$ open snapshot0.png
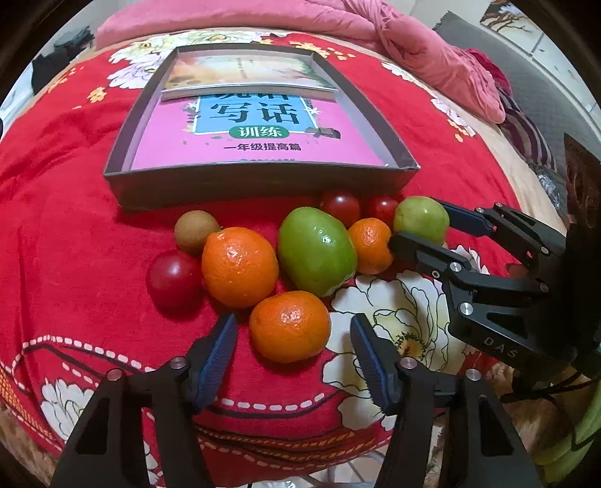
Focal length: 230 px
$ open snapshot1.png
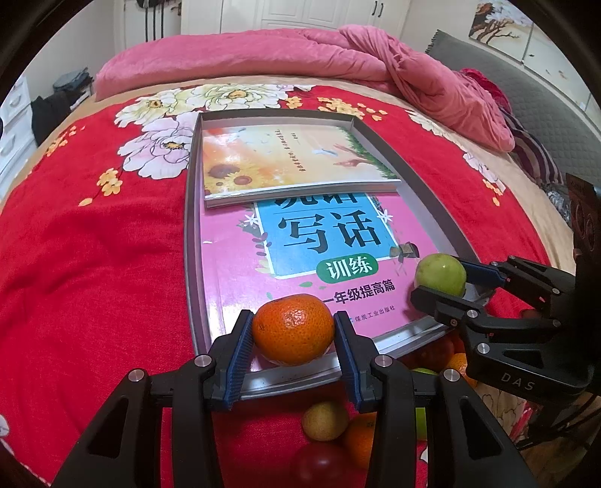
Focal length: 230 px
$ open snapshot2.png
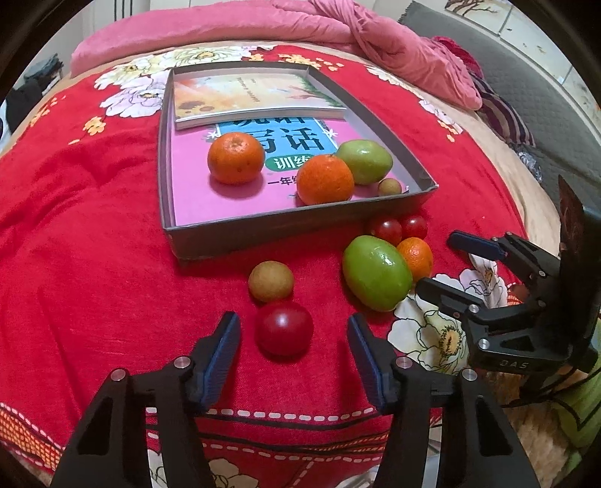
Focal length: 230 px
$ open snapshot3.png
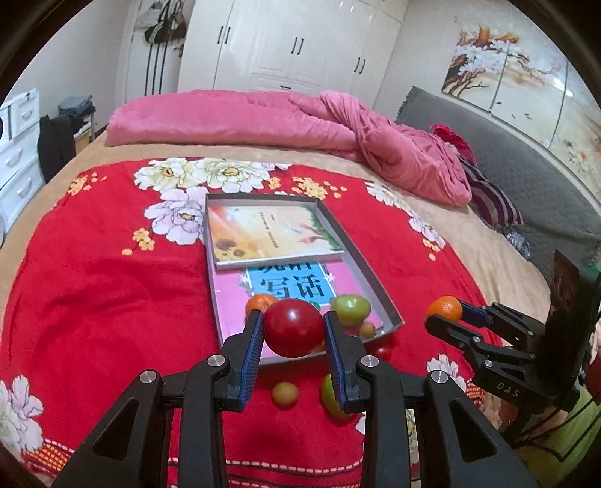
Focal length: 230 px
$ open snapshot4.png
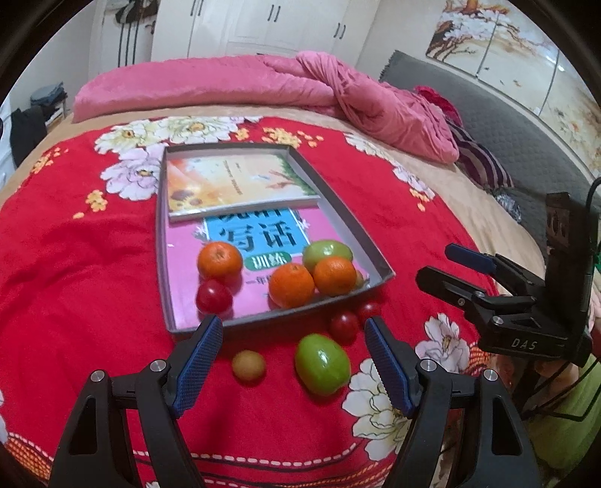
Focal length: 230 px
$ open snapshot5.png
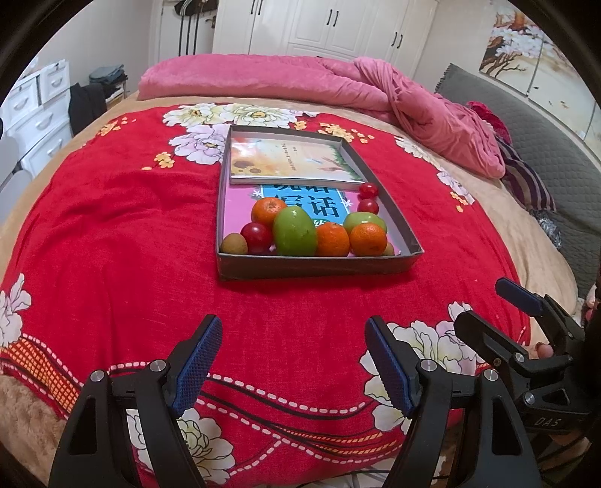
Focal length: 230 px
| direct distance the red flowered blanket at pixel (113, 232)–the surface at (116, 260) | 4.9 cm |
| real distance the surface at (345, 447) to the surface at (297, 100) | 85.8 cm |
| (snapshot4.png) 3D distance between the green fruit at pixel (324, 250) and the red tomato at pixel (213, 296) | 11.5 cm |
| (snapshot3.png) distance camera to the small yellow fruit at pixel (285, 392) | 19.9 cm |
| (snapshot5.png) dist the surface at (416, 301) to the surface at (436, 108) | 67.4 cm |
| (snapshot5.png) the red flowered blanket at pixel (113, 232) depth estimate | 20.9 cm |
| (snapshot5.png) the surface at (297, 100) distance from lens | 65.1 cm |
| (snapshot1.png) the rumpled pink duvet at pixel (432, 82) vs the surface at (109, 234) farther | the rumpled pink duvet at pixel (432, 82) |
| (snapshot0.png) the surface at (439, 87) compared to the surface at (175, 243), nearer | the surface at (175, 243) |
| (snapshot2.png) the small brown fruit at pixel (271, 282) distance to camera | 13.0 cm |
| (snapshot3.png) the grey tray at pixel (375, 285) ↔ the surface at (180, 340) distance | 27.0 cm |
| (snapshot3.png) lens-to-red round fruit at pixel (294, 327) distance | 10.4 cm |
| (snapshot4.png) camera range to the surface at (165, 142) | 33.7 cm |
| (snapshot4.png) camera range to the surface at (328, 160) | 42.5 cm |
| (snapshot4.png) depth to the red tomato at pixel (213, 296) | 17.0 cm |
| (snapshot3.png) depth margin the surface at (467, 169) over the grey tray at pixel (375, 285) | 69.2 cm |
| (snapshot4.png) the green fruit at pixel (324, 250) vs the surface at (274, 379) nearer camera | the surface at (274, 379) |
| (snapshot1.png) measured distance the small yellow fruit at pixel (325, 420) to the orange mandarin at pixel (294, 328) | 5.9 cm |
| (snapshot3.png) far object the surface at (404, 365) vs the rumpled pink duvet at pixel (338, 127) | the rumpled pink duvet at pixel (338, 127) |
